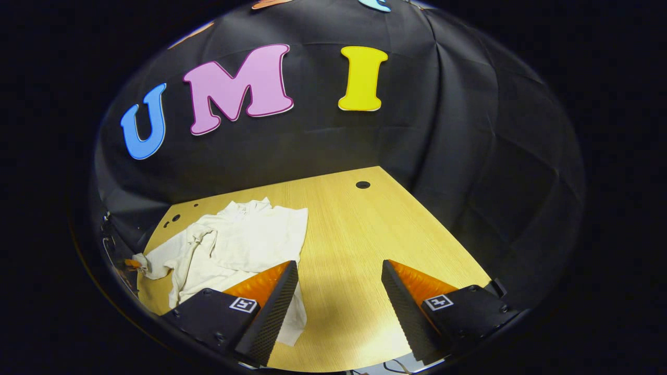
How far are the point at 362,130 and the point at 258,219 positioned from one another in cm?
55.1

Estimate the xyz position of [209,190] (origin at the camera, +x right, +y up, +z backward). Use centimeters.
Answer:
(-58.1, 0.4, -62.2)

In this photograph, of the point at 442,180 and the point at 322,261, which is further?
the point at 442,180

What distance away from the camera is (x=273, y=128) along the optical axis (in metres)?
0.526

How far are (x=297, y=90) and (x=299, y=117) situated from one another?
0.116 meters

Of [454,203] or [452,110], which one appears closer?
[452,110]

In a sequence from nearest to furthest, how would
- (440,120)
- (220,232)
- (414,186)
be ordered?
(220,232) → (440,120) → (414,186)

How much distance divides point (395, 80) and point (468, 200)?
2.265 ft

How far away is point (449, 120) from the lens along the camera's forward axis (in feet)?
1.820

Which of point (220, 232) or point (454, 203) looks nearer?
point (220, 232)

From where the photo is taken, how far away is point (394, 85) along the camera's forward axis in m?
0.513

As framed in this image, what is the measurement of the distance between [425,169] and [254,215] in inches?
31.93

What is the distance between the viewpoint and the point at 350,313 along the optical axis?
0.245 metres

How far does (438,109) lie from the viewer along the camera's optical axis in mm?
573

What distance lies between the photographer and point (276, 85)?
1.349ft

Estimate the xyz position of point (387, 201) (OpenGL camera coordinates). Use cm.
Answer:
(18.6, -3.8, -56.7)

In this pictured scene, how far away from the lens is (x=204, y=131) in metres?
0.424

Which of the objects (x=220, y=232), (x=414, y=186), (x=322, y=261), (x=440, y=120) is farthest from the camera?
(x=414, y=186)

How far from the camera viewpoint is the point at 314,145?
622 mm

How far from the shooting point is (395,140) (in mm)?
702

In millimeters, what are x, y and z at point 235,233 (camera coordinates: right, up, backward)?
(-324, -153, -463)

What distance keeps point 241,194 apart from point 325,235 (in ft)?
1.505

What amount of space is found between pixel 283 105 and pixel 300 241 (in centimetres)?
48.9
